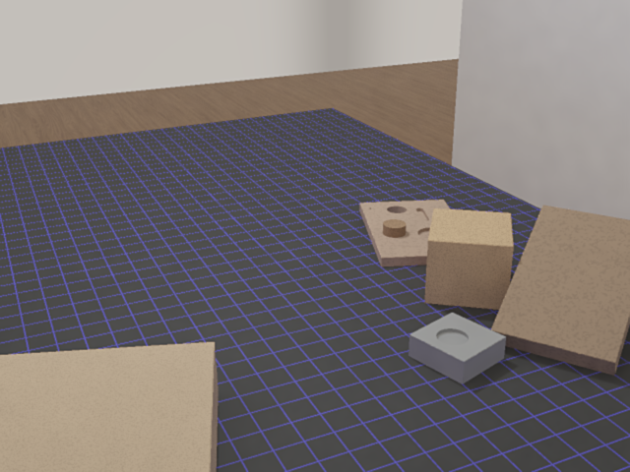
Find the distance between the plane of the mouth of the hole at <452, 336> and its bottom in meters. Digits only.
0.004

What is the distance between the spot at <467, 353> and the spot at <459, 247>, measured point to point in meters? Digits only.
0.132

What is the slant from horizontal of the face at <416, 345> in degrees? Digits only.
90

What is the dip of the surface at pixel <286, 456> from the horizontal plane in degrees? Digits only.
0

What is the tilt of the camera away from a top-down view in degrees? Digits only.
67

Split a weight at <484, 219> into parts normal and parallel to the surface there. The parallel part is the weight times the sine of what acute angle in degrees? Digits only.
0

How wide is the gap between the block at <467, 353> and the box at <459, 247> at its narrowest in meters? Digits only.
0.054

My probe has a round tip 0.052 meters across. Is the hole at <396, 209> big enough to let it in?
no

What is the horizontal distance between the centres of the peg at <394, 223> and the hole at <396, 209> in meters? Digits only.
0.079

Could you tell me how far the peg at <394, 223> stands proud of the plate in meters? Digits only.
0.013

